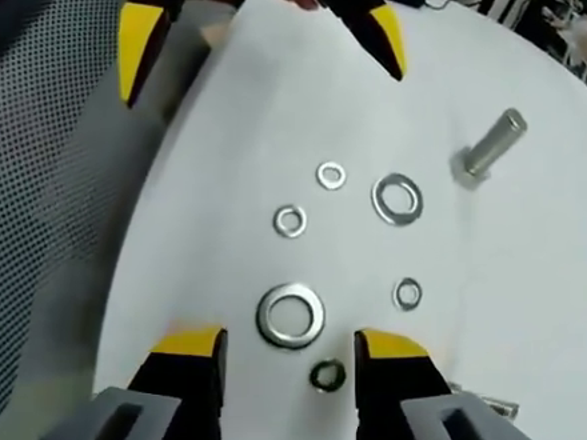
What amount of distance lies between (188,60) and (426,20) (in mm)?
296

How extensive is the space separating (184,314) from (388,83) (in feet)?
0.751

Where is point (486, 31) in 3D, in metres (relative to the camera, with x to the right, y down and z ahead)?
(0.309, -0.289, 0.290)

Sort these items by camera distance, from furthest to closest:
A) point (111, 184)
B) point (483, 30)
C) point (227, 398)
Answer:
point (483, 30), point (111, 184), point (227, 398)

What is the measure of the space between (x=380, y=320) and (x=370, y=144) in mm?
114

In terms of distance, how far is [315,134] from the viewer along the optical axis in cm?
18.5

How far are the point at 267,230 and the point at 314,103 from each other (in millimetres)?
102

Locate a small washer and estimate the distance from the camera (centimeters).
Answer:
(328, 378), 13.2 centimeters

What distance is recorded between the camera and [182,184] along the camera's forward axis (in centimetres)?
16.6

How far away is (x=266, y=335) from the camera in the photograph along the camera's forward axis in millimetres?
139

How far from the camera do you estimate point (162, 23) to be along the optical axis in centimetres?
9.4

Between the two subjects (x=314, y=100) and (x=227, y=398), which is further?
(x=314, y=100)

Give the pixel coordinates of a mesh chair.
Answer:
(3, 230)

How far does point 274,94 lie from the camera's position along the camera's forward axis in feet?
0.643

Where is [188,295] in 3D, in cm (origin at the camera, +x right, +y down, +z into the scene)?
(-5.6, 4.2, 14.3)

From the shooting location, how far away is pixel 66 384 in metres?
0.112

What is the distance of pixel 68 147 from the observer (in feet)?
0.410

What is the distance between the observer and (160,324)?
0.446 feet

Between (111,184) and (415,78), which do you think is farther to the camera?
(415,78)
